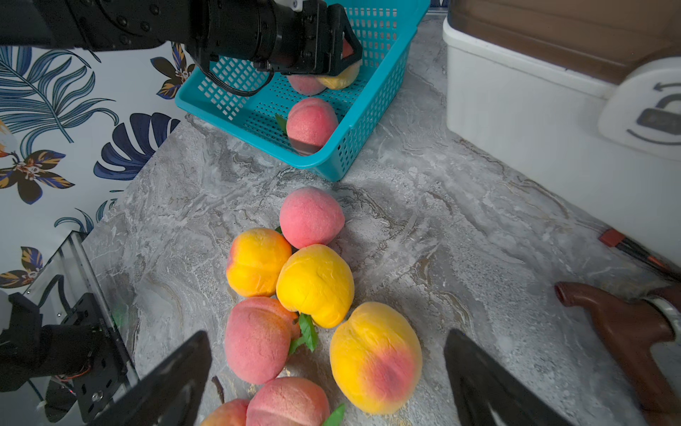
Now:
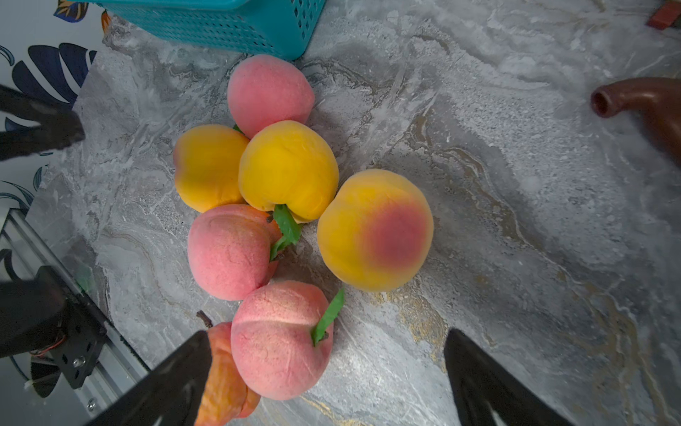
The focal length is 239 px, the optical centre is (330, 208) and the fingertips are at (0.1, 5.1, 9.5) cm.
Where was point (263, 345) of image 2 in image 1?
out of view
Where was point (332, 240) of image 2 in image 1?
[341, 363]
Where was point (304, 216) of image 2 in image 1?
[323, 325]
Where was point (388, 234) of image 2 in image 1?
[385, 373]
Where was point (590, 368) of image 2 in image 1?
out of view
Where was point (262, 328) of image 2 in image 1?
[275, 421]
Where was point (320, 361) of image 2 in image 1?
out of view
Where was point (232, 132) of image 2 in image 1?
[277, 237]
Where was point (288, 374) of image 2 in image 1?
out of view
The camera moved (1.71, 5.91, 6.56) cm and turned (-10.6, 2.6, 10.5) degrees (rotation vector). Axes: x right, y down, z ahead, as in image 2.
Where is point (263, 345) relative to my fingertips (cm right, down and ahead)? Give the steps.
In image 1: out of view, so can't triangulate
Depth ≈ 14.9 cm
Right of the camera ≈ -4.2 cm
Down from the camera ≈ 8.0 cm
Offset = (right, down, depth) − fingertips = (-4.2, 8.0, 14.9) − (0.1, 5.1, 9.5) = (-4.3, 2.9, 5.4) cm
Would closing now pinch that exact spot? no
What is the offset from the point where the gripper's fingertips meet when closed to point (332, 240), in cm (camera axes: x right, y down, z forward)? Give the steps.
In image 1: (341, 363)
Lens distortion: small, but non-square pixels can throw off triangulation
Depth ≈ 14.9 cm
Right of the camera ≈ 0.2 cm
Down from the camera ≈ 1.8 cm
Offset = (right, down, depth) − fingertips = (0.2, 1.8, 14.9) − (0.1, 5.1, 9.5) = (0.1, -3.3, 5.4) cm
Would closing now pinch that exact spot? no
